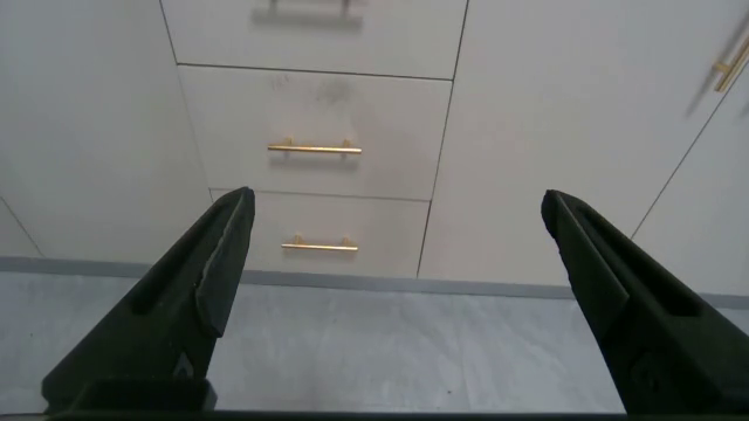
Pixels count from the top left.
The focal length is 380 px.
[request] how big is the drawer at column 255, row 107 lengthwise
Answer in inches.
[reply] approximately 16.3 inches
